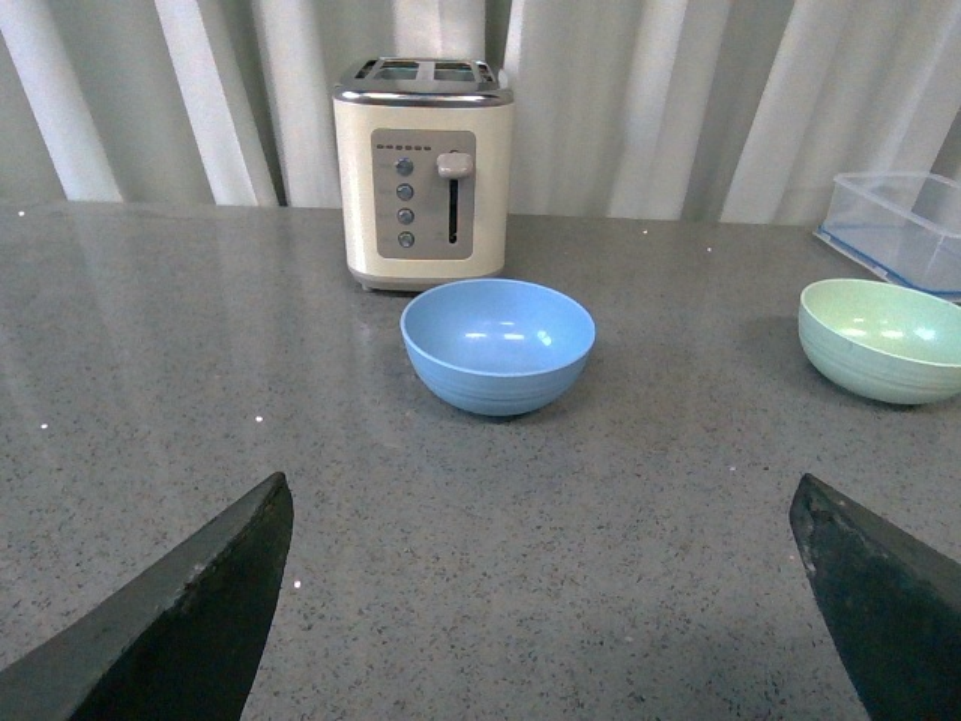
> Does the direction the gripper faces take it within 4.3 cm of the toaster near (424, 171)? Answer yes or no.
No
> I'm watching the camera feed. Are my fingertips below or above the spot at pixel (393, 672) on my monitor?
Above
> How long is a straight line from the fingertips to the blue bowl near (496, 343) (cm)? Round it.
Approx. 38 cm
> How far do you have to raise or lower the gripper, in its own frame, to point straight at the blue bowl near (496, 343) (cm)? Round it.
15 cm down
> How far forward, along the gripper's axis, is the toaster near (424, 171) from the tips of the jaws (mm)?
Approx. 437 mm
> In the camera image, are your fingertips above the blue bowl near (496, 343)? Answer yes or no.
No
